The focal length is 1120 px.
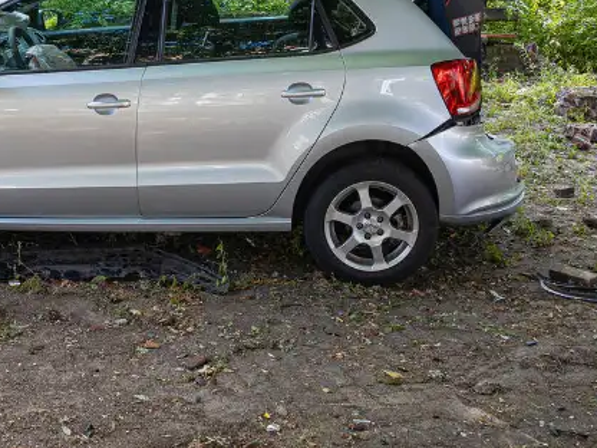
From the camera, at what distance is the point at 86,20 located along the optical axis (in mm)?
5848

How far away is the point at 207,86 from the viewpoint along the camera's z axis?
18.2ft

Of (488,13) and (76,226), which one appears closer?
(76,226)

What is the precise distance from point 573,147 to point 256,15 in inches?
148

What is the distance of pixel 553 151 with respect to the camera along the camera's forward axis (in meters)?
8.54

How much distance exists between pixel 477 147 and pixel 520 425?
5.35ft

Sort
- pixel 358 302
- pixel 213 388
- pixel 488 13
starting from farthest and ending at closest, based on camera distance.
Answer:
pixel 488 13, pixel 358 302, pixel 213 388

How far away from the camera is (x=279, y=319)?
18.0ft

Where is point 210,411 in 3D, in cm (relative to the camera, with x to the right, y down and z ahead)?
(-36, 76, 461)

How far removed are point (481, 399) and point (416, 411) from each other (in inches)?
12.2

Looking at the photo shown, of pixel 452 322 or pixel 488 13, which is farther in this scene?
pixel 488 13

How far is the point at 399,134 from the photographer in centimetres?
559

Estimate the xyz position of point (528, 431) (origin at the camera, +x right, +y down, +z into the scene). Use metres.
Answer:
(0.91, 0.81, 4.56)

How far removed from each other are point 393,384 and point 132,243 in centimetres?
195

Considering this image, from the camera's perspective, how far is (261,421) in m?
4.55

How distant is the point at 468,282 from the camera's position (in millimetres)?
6051

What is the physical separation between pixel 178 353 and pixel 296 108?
53.3 inches

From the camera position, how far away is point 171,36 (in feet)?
18.6

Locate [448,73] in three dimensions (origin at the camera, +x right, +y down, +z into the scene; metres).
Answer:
(0.75, -0.76, 5.63)

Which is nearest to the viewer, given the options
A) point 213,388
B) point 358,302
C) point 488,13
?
point 213,388

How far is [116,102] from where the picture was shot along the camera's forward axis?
5534 mm

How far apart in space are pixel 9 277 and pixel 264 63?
1.74 meters
